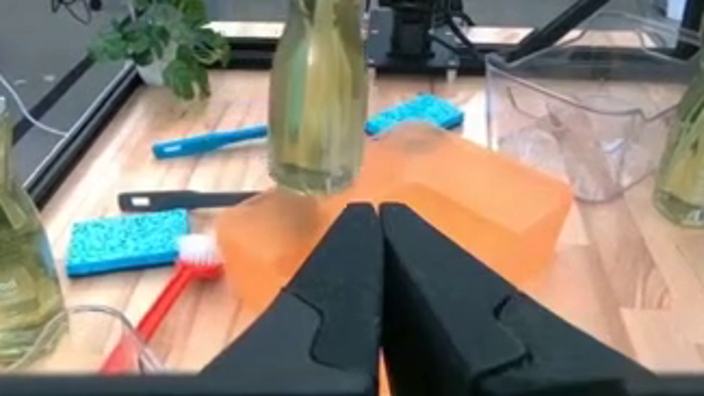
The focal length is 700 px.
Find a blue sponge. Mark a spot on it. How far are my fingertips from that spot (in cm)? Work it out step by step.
Where the fingertips would meet: at (382, 241), depth ≈ 11.0 cm
Blue sponge: at (131, 241), depth ≈ 62.0 cm
Ahead = object depth - fingertip depth = 62.0 - 11.0 = 51.0 cm
Right of the fingertips ≈ -17.5 cm
Down from the fingertips ≈ 8.9 cm
Straight-line distance = √(ahead² + right² + down²) = √(51.0² + (-17.5)² + 8.9²) = 54.6 cm
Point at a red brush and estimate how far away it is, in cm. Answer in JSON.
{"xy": [198, 256], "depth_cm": 57.5}
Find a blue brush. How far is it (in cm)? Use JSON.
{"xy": [198, 143], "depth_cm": 77.0}
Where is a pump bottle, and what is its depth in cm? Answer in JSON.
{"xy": [1, 267], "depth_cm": 48.4}
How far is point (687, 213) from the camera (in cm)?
65.0
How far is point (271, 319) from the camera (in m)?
0.069
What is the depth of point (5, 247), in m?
0.482
